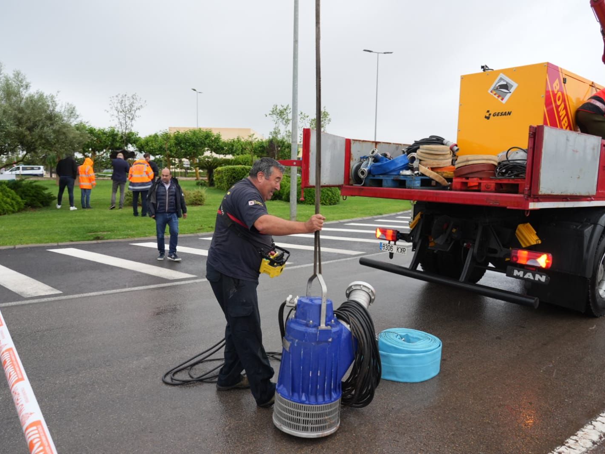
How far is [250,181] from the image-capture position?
3.56 metres

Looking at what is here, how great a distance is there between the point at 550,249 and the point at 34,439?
5.27 meters

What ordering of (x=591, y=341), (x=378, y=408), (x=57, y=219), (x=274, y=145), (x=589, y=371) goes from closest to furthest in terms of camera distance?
(x=378, y=408) < (x=589, y=371) < (x=591, y=341) < (x=57, y=219) < (x=274, y=145)

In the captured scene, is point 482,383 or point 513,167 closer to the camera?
point 482,383

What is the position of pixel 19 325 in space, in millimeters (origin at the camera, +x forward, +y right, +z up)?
(5091, -2995, -1042)

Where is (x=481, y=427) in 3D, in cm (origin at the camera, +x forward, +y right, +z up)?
(328, 122, -136)

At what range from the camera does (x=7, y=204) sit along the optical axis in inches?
554

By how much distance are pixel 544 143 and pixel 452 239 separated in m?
1.68

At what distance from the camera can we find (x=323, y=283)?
3.10 m

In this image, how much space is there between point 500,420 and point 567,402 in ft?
2.27

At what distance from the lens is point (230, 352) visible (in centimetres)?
367

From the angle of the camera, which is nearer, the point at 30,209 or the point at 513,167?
the point at 513,167

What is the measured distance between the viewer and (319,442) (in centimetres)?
308

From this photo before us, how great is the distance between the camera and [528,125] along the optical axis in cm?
590

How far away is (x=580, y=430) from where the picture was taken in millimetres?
3257

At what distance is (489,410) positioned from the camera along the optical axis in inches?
138

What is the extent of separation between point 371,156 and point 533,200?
2294 mm

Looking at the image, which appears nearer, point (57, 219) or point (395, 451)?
point (395, 451)

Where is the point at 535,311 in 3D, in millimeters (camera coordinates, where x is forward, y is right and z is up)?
(6143, 2971, -1073)

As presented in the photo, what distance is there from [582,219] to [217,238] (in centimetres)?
426

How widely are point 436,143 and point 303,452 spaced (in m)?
4.33

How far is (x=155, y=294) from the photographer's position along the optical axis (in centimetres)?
650

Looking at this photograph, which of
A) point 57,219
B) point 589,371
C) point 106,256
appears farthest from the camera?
point 57,219
